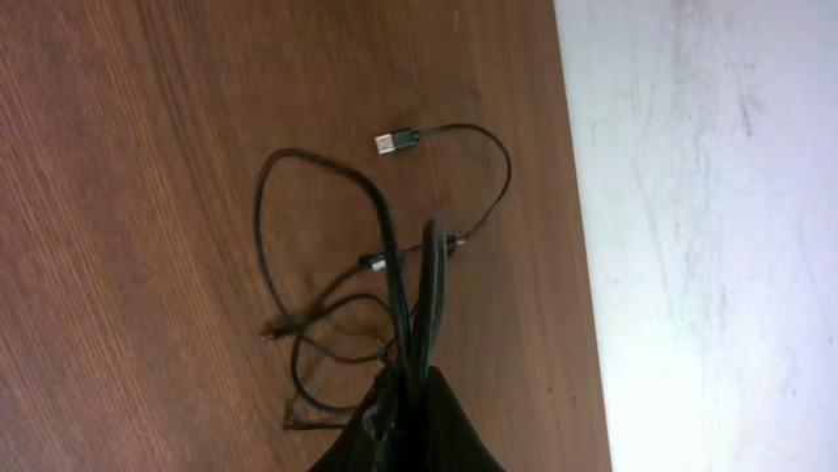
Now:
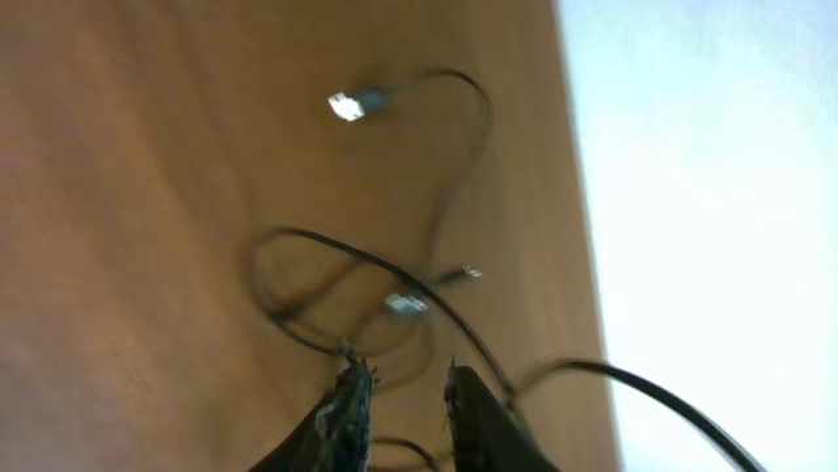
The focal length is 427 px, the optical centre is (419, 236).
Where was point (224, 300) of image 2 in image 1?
[254, 408]
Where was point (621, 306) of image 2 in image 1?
[628, 399]
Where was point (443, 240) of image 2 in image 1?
[458, 340]
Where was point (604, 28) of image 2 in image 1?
[615, 143]
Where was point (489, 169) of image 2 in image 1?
[504, 271]
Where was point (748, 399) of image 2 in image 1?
out of view
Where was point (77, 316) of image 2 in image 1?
[123, 428]
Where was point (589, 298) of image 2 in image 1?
[597, 389]
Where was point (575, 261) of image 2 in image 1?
[583, 353]
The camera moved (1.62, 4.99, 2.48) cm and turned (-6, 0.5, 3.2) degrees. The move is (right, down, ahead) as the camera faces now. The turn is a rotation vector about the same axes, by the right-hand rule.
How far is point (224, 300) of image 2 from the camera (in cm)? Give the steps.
In image 1: (254, 408)
Lens distortion: small
Corrected for the turn = (254, 408) rotated by (6, -0.5, -3.2) degrees = (264, 367)
Disparity in y = 367 − 300 = 67 px
Pixels from centre = 367 − 236 = 131 px
Depth = (focal length × move down − pixels from centre × move ahead) / disparity = (427 × 4.99 − 131 × 2.48) / 67 = (2130.73 − 324.88) / 67 = 1805.85 / 67 = 27.0 cm
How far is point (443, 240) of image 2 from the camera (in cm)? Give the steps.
In image 1: (458, 340)
Lens distortion: small
Corrected for the turn = (458, 340) rotated by (6, -0.5, -3.2) degrees = (458, 291)
Disparity in y = 291 − 240 = 51 px
Pixels from centre = 291 − 236 = 55 px
Depth = (focal length × move down − pixels from centre × move ahead) / disparity = (427 × 4.99 − 55 × 2.48) / 51 = (2130.73 − 136.4) / 51 = 1994.33 / 51 = 39.1 cm
